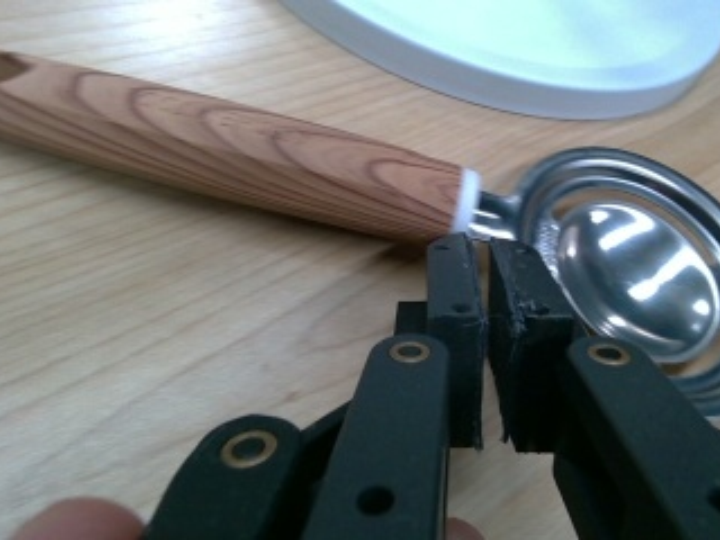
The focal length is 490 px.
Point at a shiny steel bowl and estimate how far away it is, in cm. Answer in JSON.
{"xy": [658, 280], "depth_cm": 11.4}
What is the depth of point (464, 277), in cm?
8.0
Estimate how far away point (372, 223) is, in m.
0.106
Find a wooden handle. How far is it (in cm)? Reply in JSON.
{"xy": [212, 145], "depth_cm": 9.8}
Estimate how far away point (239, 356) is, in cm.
9.6
